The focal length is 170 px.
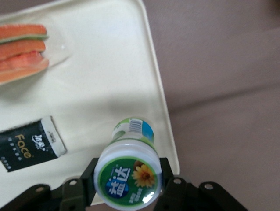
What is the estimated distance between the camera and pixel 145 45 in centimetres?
20.7

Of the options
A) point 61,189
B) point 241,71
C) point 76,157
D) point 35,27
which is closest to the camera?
point 61,189

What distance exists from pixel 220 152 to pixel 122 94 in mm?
161

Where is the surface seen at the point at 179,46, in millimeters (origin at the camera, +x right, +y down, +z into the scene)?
(49, -73, 208)

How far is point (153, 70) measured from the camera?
21.3 centimetres

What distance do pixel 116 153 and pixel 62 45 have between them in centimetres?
15.9

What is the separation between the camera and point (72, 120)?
0.754 feet

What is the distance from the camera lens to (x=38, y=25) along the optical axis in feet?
0.638

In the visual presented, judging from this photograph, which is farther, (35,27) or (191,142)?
(191,142)

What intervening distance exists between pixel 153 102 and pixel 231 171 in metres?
0.156

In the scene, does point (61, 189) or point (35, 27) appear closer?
point (61, 189)

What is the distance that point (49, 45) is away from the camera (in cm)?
20.8

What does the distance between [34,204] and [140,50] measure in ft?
0.584

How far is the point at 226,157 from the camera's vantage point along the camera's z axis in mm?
240

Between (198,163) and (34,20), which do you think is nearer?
(34,20)

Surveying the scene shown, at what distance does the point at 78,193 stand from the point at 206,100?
0.610 ft

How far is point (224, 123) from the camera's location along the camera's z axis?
229 millimetres

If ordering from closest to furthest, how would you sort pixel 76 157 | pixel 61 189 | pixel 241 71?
pixel 61 189
pixel 241 71
pixel 76 157

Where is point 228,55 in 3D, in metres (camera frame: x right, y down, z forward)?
(0.111, -0.063, 0.209)

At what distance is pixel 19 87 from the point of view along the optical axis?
8.69 inches

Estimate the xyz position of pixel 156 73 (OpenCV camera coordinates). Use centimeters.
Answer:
(2.1, -4.1, 21.4)

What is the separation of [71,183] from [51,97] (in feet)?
0.498

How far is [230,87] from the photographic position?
0.715 ft
